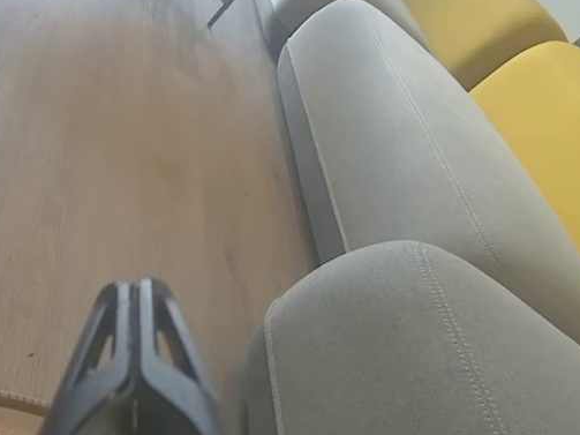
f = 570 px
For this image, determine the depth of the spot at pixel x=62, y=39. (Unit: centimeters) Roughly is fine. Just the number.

107

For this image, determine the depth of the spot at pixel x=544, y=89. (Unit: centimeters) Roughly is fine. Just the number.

203

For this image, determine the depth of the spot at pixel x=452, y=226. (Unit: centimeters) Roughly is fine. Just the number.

105

